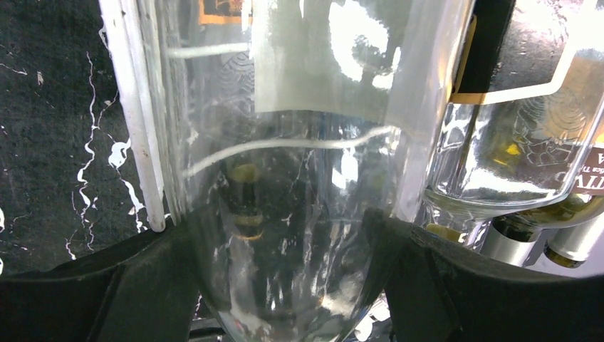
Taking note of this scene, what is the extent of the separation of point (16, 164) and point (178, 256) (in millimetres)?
175

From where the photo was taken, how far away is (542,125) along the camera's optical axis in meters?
0.113

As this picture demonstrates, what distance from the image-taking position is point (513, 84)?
104 millimetres

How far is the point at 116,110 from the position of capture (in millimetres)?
209

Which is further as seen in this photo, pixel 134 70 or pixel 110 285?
pixel 134 70

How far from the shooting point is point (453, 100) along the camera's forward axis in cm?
11.5

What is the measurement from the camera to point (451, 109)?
117 millimetres

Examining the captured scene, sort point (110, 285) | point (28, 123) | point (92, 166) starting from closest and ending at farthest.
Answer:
point (110, 285) → point (28, 123) → point (92, 166)

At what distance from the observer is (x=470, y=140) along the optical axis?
0.118m

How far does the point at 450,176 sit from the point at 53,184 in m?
0.251

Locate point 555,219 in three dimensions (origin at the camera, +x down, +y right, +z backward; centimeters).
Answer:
(2.7, 15.8, -18.5)

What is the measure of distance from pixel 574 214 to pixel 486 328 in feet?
0.558

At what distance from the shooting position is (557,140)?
0.384 feet

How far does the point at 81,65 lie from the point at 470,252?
9.06 inches

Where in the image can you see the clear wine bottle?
(285, 164)

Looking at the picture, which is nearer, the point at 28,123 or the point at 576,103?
the point at 576,103

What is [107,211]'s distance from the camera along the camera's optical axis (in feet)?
0.778

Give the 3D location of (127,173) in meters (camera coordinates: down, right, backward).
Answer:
(0.000, -0.128, -0.231)
